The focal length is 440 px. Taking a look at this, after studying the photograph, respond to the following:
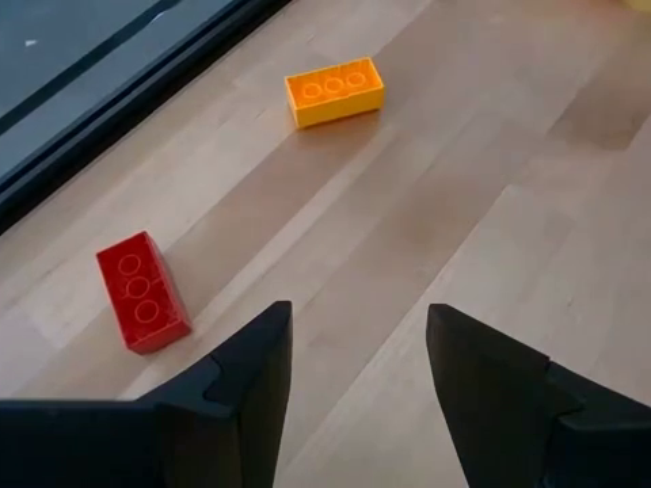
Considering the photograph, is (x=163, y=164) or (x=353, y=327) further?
(x=163, y=164)

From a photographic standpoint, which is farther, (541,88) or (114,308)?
(541,88)

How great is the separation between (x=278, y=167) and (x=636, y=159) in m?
0.241

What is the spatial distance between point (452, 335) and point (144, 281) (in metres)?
0.203

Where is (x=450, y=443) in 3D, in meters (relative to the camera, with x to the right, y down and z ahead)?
(0.064, 0.102, 0.224)

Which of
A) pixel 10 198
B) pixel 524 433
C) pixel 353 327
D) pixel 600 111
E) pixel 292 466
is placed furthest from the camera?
pixel 600 111

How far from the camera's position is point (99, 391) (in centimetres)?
24.0

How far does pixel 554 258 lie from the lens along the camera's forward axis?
0.881 feet

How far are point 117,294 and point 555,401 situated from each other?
0.773ft

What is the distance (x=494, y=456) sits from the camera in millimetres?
74

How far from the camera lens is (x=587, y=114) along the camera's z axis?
0.318 meters

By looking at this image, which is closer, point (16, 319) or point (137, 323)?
point (137, 323)

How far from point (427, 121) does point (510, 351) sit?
0.267 m

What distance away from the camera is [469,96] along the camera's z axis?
32.9 cm

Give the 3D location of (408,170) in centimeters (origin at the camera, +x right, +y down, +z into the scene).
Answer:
(5.6, -5.0, 30.1)

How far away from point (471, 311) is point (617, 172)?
0.472ft

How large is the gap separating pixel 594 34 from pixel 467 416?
384mm

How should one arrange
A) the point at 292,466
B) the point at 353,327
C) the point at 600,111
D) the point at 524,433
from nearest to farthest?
1. the point at 524,433
2. the point at 292,466
3. the point at 353,327
4. the point at 600,111

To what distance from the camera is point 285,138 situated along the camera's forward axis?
316mm

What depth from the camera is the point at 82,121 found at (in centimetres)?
30.4

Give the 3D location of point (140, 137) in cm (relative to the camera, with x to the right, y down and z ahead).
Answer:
(-13.8, -7.9, 32.0)

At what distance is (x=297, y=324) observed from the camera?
0.254m

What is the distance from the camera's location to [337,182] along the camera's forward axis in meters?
0.298
